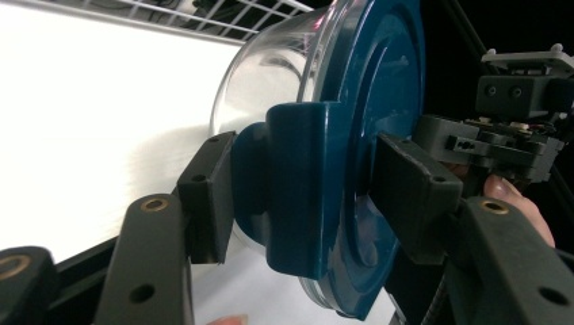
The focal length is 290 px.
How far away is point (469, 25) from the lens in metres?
1.20

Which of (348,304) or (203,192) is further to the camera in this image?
(348,304)

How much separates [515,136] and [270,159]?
7.58 inches

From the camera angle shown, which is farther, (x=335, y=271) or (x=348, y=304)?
(x=348, y=304)

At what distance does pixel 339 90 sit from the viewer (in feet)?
0.32

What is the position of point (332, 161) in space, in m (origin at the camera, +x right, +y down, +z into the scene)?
(0.015, 0.000, 0.095)

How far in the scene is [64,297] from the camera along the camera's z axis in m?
0.06

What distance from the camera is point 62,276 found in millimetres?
66

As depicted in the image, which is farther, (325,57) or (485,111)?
(485,111)

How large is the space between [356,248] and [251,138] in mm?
69

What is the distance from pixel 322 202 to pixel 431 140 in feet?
0.34

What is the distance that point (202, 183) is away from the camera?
0.08 metres

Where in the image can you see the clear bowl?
(278, 67)

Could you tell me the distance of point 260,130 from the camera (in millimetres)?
107

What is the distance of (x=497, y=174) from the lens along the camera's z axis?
0.21 metres

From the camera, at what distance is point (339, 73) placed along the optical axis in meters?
0.10

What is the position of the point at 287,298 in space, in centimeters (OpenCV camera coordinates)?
(0.1, 19.5, 42.0)

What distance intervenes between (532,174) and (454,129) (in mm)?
68
